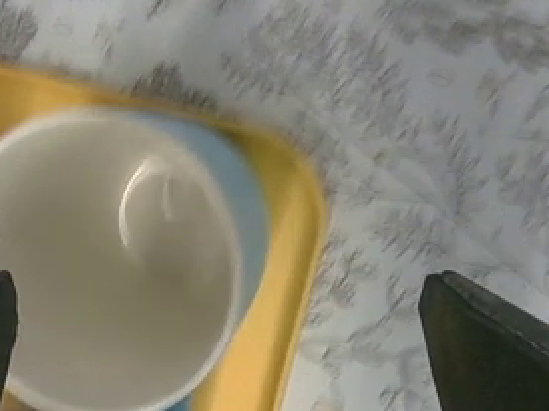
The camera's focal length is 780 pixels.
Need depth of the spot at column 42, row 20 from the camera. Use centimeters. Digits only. 30.3
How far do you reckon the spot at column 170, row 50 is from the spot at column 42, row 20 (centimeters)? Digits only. 5.4
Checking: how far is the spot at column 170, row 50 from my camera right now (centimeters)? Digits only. 29.7
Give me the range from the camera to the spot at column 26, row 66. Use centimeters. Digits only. 30.6
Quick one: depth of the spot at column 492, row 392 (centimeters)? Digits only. 11.3
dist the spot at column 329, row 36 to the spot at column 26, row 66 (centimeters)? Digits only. 12.1
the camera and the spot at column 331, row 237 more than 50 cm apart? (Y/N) N
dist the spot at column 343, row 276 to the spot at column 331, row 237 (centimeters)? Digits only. 1.6
